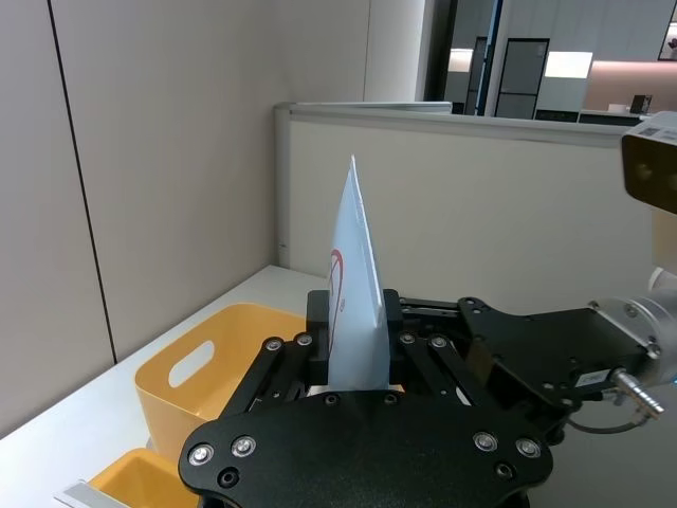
How far away does point <635, 18> sit from the point where this was shot? I need it in m. Answer: approximately 2.959 meters
Can you tell me whether point <643, 416> or point <585, 463> is closer to the camera? Answer: point <643, 416>
In this picture, how far from the camera is point <469, 37>? I need it in m. Answer: approximately 3.226 meters
